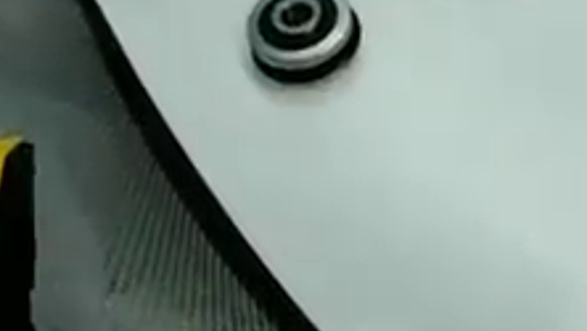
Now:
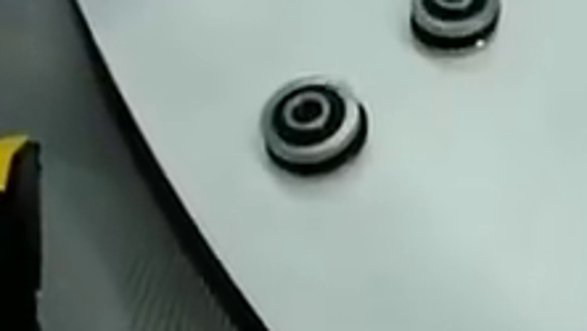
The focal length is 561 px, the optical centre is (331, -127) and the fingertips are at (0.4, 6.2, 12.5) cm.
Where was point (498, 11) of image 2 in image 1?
out of view
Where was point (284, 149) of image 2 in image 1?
[271, 54]
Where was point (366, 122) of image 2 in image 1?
[358, 27]
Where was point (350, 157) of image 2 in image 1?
[341, 63]
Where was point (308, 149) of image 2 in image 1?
[296, 54]
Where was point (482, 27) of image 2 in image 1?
out of view
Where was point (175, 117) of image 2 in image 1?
[157, 24]
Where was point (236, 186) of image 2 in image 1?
[221, 96]
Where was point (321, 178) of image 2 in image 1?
[310, 85]
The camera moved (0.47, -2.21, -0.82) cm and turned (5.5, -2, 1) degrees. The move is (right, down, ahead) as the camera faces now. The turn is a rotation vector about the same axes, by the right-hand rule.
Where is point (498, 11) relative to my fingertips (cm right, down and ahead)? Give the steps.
Match in image 1: out of view, so can't triangulate
Depth ≈ 24.5 cm
Right of the camera ≈ 7.7 cm
Down from the camera ≈ 6.4 cm
Offset = (right, down, depth) − fingertips = (7.7, 6.4, 24.5) − (0.4, 6.2, 12.5) = (7.3, 0.2, 12.0) cm
Between the fingers? no
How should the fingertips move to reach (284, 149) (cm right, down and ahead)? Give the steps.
Match in image 1: (271, 54)
Lens distortion: too large to triangulate
Depth ≈ 20.5 cm
Right of the camera ≈ -1.9 cm
Down from the camera ≈ 11.1 cm
Offset = (right, down, depth) − fingertips = (-1.9, 11.1, 20.5) − (0.4, 6.2, 12.5) = (-2.3, 4.9, 8.0) cm
Between the fingers? no
